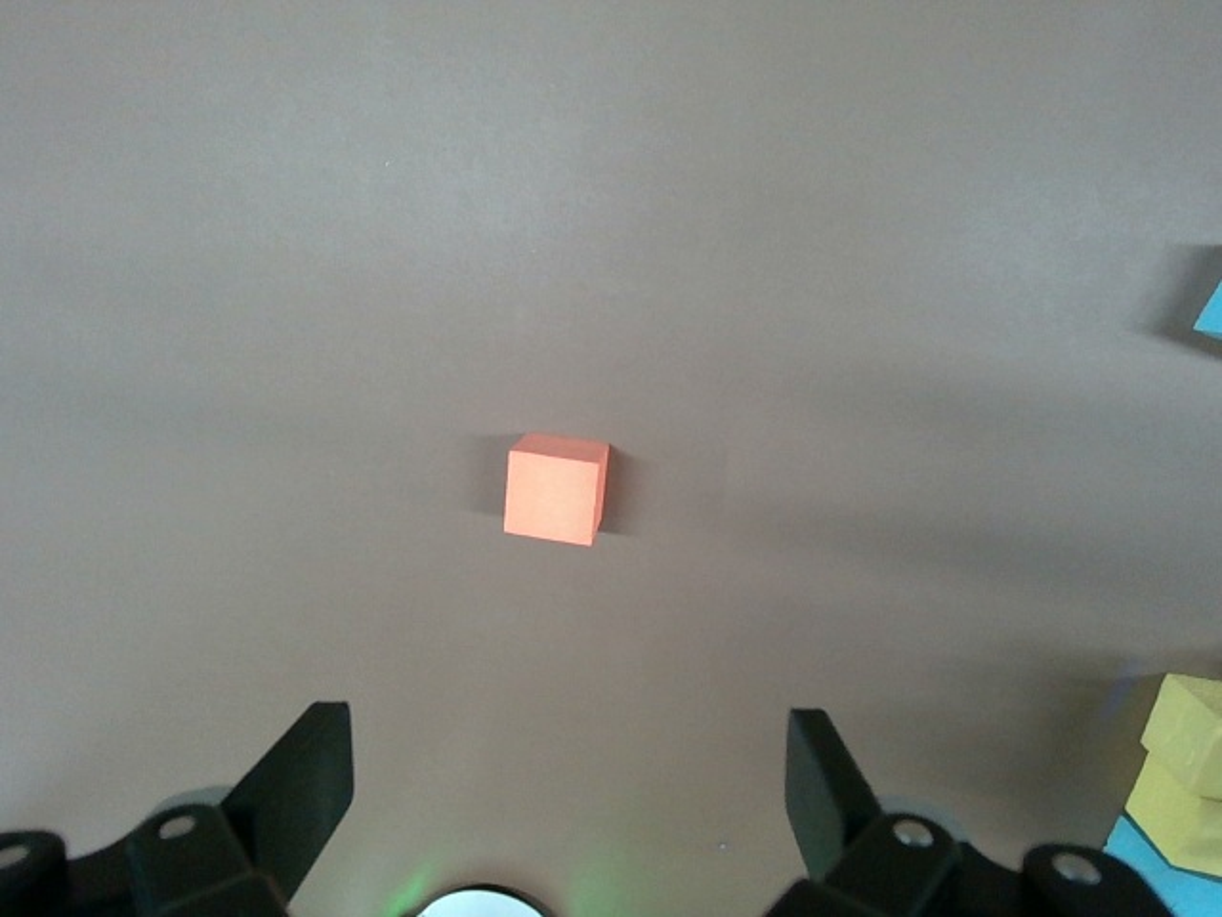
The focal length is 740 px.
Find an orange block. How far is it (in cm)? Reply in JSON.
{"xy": [558, 472], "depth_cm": 50.2}
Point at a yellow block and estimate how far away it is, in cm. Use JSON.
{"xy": [1180, 736], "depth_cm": 53.6}
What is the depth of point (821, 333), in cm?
51.9
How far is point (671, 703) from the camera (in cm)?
60.6
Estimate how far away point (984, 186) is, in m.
0.485
